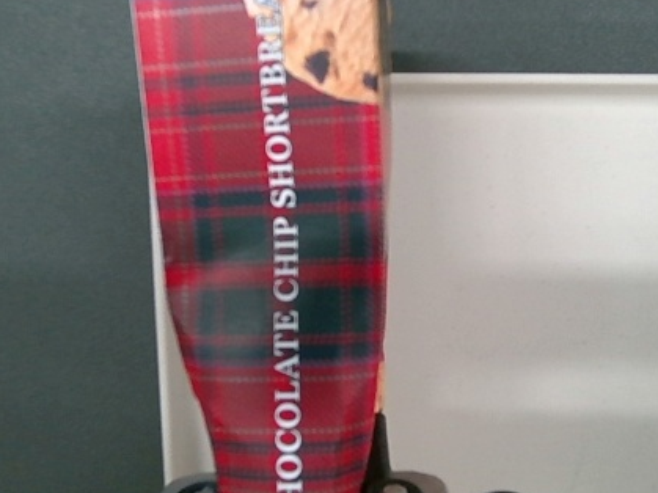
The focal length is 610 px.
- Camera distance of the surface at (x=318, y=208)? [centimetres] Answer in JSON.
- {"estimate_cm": 9.7}
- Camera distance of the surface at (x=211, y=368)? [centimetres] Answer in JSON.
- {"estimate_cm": 10.3}
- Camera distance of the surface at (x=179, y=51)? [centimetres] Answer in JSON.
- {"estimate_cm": 9.4}
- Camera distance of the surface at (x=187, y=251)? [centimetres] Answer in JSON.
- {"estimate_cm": 10.1}
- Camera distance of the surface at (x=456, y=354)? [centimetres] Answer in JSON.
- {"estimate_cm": 21.7}
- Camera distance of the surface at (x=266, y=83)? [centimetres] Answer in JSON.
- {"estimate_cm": 9.3}
